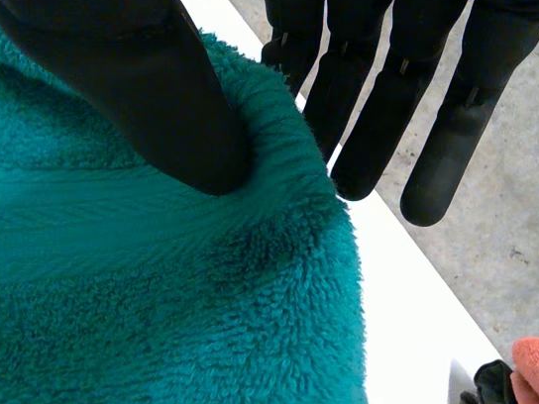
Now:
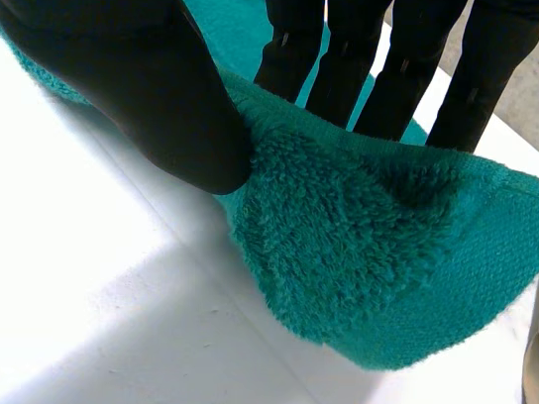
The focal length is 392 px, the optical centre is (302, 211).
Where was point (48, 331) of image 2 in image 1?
out of view
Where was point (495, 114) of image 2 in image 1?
[405, 229]
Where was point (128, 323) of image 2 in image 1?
out of view
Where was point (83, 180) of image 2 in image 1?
out of view
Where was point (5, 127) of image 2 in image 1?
out of view
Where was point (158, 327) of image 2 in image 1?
out of view
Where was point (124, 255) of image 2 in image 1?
out of view
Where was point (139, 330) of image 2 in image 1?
out of view
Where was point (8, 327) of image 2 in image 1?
out of view
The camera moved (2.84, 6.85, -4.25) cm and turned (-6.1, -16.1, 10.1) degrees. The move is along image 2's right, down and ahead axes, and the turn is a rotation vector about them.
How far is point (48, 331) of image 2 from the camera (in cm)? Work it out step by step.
In image 1: out of view, so can't triangulate
Estimated depth ≈ 14.0 cm
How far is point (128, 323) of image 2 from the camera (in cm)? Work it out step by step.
In image 1: out of view, so can't triangulate
Estimated depth ≈ 15.2 cm
